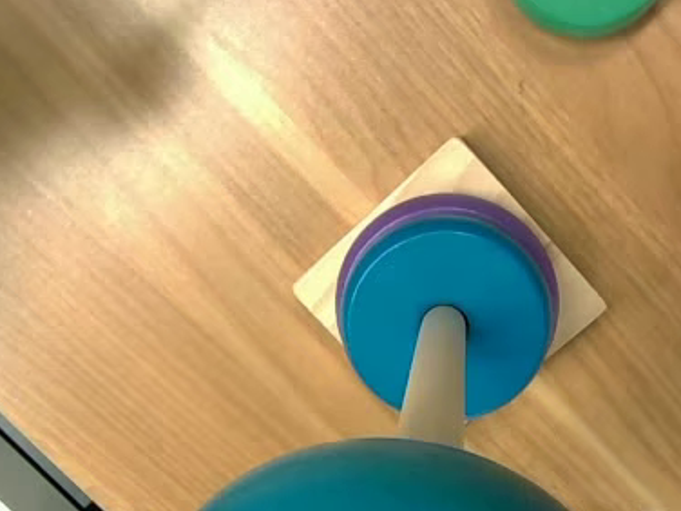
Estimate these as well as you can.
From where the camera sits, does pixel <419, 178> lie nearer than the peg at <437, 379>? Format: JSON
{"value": false}
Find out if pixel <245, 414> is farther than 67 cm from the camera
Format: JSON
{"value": false}
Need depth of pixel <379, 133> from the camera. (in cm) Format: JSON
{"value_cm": 26.9}
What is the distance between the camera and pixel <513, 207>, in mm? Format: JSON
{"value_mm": 247}
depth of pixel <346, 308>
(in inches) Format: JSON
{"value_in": 9.0}
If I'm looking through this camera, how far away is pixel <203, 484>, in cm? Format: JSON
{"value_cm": 30.9}
